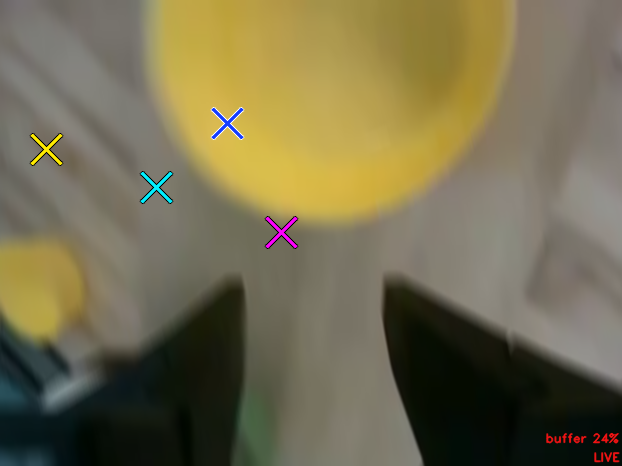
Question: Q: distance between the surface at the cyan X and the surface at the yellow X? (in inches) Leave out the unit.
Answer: 12.4

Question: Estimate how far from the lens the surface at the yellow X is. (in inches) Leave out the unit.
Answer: 19.6

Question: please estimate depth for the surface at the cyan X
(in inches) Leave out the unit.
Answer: 10.3

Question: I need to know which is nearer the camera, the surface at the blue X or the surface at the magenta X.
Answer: surface at the blue X

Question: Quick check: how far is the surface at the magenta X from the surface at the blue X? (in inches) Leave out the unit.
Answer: 3.0

